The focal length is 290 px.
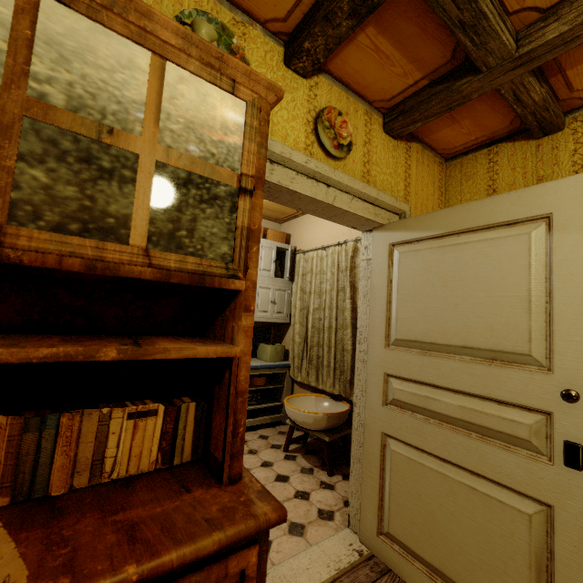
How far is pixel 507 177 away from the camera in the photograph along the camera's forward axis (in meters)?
2.18

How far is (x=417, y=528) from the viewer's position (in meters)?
1.60

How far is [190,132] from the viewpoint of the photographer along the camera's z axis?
2.67 ft

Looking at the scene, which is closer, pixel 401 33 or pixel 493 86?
pixel 401 33

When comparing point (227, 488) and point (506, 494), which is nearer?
point (227, 488)

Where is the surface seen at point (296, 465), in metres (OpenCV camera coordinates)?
(0.05, 1.71, 2.85)

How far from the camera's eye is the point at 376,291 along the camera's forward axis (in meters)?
1.99

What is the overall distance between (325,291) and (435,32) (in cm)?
245

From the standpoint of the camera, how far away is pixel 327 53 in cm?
149

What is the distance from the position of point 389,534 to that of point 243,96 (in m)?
2.33

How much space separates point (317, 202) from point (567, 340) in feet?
4.30

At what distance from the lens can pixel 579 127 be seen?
1879mm

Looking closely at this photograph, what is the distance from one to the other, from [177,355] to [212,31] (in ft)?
3.77

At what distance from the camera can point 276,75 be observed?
5.07 feet

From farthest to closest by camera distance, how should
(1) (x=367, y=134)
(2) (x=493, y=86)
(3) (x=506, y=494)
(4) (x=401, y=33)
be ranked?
1. (1) (x=367, y=134)
2. (2) (x=493, y=86)
3. (4) (x=401, y=33)
4. (3) (x=506, y=494)

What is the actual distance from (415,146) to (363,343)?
1.61 meters

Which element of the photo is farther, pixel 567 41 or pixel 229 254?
pixel 567 41

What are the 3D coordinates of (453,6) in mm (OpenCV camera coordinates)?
(689, -1213, 1242)

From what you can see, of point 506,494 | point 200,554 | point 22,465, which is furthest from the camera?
point 506,494

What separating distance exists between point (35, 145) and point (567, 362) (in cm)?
185

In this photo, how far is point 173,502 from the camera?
2.48 ft

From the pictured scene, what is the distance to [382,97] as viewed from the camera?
6.31 ft

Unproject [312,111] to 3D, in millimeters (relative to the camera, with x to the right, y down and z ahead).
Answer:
(124, -1041, 1687)
